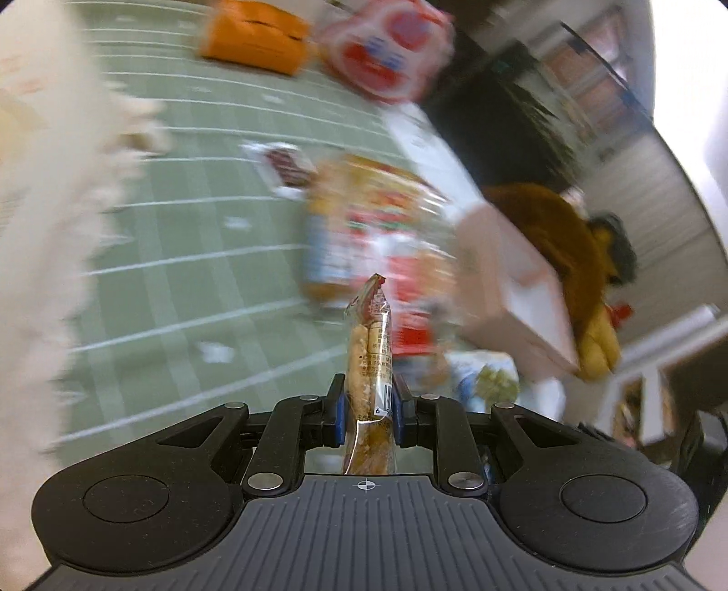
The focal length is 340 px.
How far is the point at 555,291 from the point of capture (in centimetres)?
50.7

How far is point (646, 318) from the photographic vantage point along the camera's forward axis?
324.2cm

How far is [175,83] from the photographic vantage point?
0.898 feet

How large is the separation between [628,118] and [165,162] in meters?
3.36

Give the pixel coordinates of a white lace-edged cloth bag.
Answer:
(46, 182)

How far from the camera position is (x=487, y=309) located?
36.0 centimetres

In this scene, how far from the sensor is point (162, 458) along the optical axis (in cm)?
6.1

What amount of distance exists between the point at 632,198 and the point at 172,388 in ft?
15.29

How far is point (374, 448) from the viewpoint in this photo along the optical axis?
4.39 inches

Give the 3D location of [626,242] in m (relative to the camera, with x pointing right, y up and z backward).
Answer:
(1.749, 0.387, -1.760)

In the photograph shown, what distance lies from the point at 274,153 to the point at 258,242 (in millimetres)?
120

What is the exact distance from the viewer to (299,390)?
228 millimetres

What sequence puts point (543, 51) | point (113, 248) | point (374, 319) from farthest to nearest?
point (543, 51), point (113, 248), point (374, 319)

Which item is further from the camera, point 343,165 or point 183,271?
point 343,165

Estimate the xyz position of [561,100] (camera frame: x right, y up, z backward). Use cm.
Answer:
(133.8, 135.7, -173.2)

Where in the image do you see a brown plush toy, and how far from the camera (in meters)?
(569,241), 0.795 meters

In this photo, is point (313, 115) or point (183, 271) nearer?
point (183, 271)

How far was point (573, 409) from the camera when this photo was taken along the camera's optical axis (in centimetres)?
236.3

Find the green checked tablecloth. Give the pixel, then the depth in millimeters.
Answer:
(182, 227), 223 millimeters

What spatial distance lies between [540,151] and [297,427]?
2229 mm
